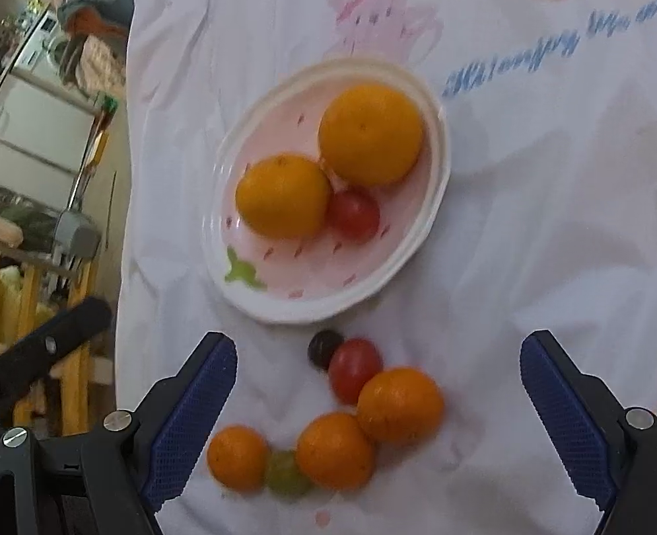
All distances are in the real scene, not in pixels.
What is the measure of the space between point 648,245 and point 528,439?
0.351 feet

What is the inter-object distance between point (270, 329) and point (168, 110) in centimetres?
30.2

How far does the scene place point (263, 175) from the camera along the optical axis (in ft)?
0.810

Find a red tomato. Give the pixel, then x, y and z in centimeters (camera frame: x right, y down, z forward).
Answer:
[354,213], at (1.5, -3.2, 24.1)

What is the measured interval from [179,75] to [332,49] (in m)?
0.224

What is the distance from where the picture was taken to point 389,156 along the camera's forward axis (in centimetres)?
22.0

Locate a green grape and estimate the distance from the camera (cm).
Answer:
(284,471), 21.7 cm

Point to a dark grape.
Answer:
(323, 348)

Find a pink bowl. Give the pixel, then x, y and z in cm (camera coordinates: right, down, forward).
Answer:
(261, 296), at (-4.4, 1.9, 26.8)

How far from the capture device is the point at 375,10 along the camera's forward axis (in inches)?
11.80

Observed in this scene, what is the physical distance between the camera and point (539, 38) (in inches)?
7.94

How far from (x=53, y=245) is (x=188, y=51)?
207.0cm

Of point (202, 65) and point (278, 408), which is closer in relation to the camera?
point (278, 408)

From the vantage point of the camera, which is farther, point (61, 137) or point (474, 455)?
point (61, 137)

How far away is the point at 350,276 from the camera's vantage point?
9.76 inches

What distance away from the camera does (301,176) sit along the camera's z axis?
0.241 m

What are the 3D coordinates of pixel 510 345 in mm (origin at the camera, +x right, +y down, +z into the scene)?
(84, 38, 176)

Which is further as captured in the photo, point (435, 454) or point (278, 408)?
point (278, 408)

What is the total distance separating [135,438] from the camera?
7.4 centimetres

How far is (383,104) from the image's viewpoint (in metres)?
0.216

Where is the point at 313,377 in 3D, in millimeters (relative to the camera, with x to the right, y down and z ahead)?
(-10, 68, 247)
